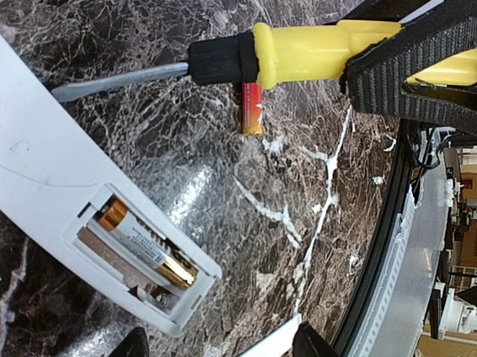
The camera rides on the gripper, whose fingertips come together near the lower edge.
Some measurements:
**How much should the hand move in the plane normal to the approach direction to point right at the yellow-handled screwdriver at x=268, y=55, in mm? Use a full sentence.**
The sideways and vertical offset from the gripper's axis to the yellow-handled screwdriver at x=268, y=55 is 11 millimeters right and 90 millimeters up.

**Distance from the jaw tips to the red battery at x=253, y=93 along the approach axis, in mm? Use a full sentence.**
Measured along the approach axis, the fingertips are short of the red battery at x=253, y=93 by 88 millimeters.

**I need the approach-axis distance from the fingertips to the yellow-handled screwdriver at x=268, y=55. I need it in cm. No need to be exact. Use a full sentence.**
In the gripper's forward direction, the gap from the tips to the yellow-handled screwdriver at x=268, y=55 measures 1 centimeter.

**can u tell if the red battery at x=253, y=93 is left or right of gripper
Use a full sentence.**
In this image, the red battery at x=253, y=93 sits on the gripper's right.

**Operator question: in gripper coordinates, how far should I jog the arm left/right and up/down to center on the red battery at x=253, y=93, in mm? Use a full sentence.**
The sideways and vertical offset from the gripper's axis to the red battery at x=253, y=93 is 17 millimeters right and 73 millimeters up.

